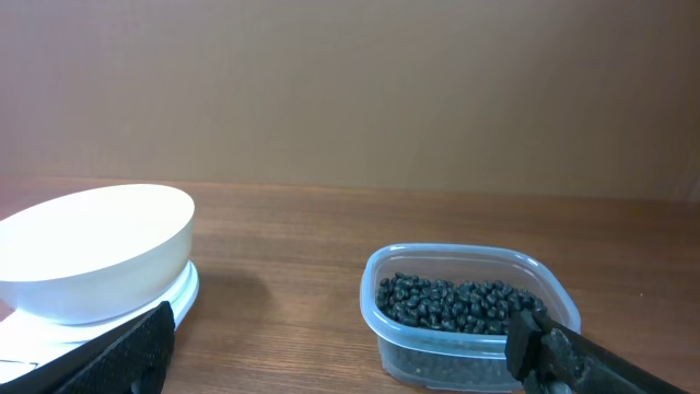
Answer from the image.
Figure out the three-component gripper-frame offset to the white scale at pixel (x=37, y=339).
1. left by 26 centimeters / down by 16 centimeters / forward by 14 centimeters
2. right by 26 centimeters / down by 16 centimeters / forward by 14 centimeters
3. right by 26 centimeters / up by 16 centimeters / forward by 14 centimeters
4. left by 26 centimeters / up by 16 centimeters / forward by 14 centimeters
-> 1
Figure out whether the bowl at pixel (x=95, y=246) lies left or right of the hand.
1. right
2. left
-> 2
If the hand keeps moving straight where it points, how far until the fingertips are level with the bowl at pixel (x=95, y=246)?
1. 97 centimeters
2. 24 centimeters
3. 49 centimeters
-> 2
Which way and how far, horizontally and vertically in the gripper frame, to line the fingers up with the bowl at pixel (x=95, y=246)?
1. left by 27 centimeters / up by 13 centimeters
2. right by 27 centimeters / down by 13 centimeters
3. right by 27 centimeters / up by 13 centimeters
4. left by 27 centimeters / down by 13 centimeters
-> 4
